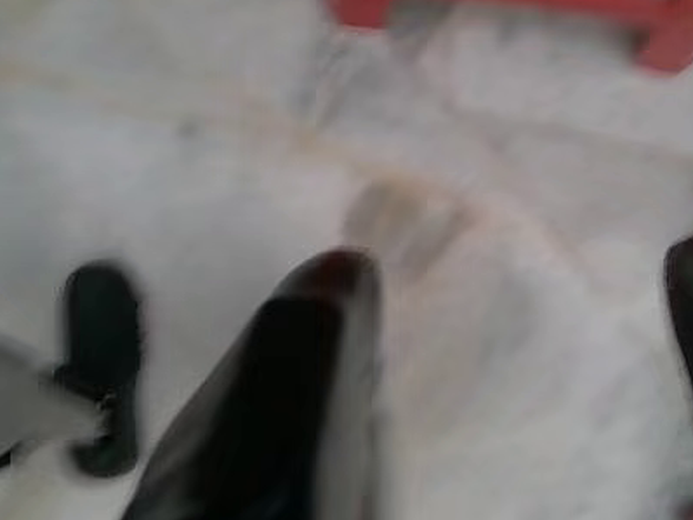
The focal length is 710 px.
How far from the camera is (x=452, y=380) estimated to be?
24.91 inches

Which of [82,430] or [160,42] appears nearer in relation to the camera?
[82,430]

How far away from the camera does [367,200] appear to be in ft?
2.10

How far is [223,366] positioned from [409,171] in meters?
0.58

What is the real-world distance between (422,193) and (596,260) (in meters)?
0.17

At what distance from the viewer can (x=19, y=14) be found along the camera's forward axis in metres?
0.66

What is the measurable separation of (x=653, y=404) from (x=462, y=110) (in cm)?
32.1

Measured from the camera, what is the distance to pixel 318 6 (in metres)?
0.63

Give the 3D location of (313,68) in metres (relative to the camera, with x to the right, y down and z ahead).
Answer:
(-0.029, -0.174, 0.638)

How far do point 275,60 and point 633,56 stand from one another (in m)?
0.33

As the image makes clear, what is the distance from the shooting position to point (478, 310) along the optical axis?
63.1 cm

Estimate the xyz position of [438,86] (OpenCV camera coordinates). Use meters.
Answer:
(0.084, -0.159, 0.629)

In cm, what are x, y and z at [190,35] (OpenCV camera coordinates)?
(-14.0, -20.3, 64.5)

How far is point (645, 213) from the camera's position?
2.013 ft

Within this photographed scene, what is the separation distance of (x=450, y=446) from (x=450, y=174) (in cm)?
24.7

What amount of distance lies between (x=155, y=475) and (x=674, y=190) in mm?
638

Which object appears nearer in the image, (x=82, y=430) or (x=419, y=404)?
(x=82, y=430)

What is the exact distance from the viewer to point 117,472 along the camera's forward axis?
0.65m

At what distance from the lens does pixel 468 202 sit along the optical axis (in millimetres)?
632

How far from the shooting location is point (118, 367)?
0.63 m
